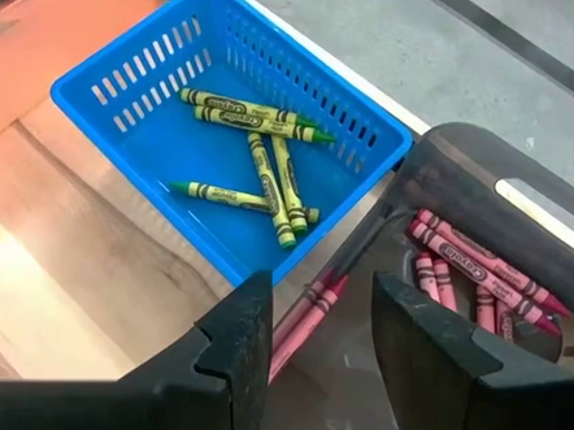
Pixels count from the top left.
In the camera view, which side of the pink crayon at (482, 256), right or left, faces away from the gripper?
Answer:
Right.
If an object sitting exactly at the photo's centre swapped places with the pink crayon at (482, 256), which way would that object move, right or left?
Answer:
Right.
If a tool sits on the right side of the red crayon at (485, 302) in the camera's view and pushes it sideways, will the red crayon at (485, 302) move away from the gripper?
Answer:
No.
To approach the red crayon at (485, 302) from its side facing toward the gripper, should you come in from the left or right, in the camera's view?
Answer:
Left.
